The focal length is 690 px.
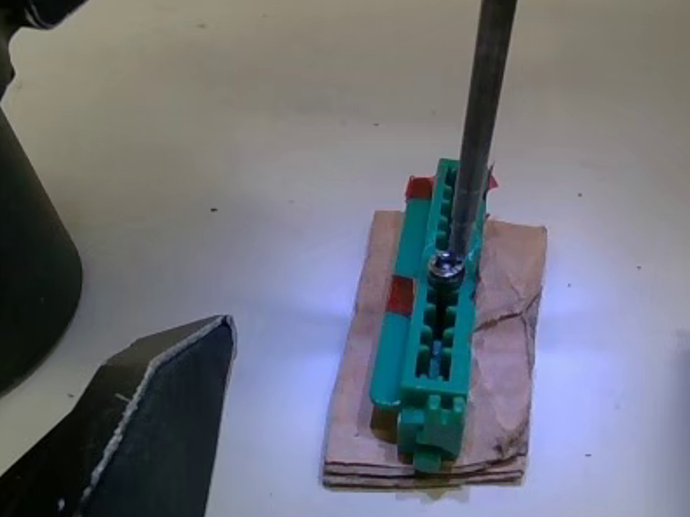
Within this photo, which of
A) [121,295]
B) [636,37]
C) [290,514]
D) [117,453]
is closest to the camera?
[117,453]

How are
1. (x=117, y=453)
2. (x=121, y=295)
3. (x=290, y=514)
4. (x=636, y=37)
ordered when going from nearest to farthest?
(x=117, y=453), (x=290, y=514), (x=121, y=295), (x=636, y=37)

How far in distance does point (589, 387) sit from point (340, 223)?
5.2 centimetres

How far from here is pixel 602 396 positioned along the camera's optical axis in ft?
0.323

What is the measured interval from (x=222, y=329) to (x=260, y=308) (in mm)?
12

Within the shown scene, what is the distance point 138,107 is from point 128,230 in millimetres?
37

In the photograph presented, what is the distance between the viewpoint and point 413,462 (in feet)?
0.300

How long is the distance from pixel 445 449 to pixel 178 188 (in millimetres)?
75

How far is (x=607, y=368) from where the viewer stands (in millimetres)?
101

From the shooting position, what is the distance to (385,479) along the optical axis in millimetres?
92

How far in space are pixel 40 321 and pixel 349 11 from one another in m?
0.111

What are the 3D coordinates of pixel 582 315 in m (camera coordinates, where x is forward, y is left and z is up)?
(0.108, -0.038, -0.009)

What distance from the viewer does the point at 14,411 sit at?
105 mm

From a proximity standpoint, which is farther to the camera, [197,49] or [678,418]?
[197,49]

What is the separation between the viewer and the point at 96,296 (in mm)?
118

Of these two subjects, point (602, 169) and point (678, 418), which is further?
point (602, 169)

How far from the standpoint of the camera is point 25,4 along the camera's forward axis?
0.074 meters

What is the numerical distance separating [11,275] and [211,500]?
0.137 feet

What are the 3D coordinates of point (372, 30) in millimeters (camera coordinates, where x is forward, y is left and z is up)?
(171, -7, 56)

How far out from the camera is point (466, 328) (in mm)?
91

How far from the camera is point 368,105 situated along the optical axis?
0.149 meters

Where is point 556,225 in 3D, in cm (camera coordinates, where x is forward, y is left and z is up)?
(12.2, -3.8, 0.6)

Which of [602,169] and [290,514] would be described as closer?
[290,514]
